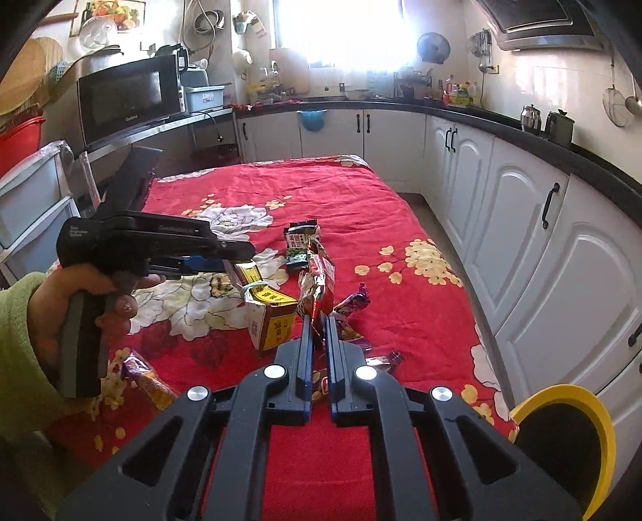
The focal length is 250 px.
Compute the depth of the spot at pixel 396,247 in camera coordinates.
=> About 30 cm.
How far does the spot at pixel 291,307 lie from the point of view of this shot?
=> About 16 cm.
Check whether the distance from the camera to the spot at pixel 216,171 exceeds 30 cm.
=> Yes.
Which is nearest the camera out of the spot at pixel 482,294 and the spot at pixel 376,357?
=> The spot at pixel 376,357.
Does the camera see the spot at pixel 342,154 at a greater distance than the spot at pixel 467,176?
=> Yes.
